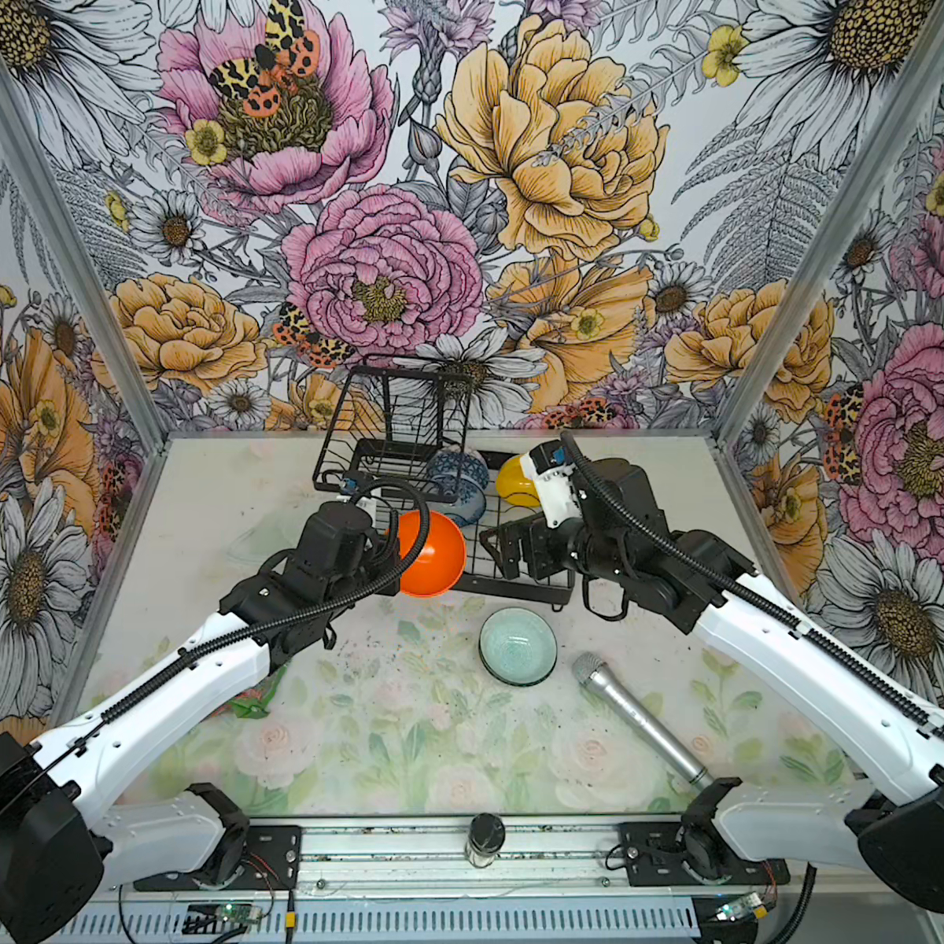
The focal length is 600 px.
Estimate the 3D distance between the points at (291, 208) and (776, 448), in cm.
95.6
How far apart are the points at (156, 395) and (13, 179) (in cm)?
44.3
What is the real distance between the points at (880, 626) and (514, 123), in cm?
89.4
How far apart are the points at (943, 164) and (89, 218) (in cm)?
119.5
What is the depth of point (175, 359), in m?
1.138
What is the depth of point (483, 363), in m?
1.146
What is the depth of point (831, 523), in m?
0.972
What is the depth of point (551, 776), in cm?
82.1
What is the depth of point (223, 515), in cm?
111.3
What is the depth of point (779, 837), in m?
0.571
